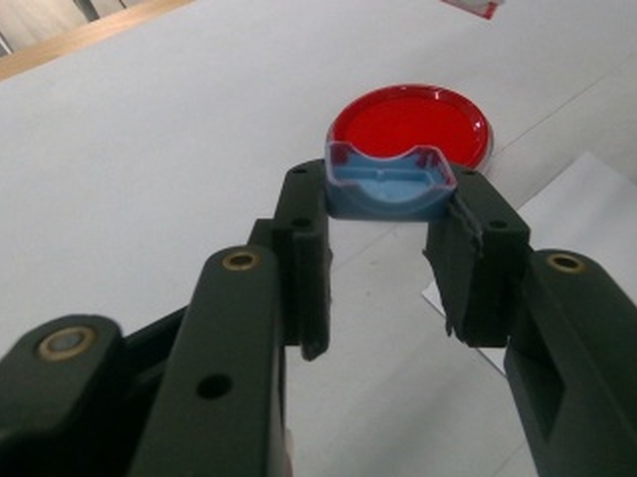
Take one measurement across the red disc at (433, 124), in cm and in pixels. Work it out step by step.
Actual size ≈ 7.3 cm
Opposite edges: (341, 114), (489, 131)
Size in the image = √((489 - 341)² + (131 - 114)²) = 149 px
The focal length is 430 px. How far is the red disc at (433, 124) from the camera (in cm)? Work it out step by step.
Distance from the camera = focal length · actual size / size in the image = 430 · 7.3 / 149 = 21.1 cm
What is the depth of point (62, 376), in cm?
5.4
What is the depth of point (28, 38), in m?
1.74
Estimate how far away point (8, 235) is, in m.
0.21
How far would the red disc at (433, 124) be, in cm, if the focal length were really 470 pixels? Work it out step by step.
Distance from the camera = focal length · actual size / size in the image = 470 · 7.3 / 149 = 23.0 cm
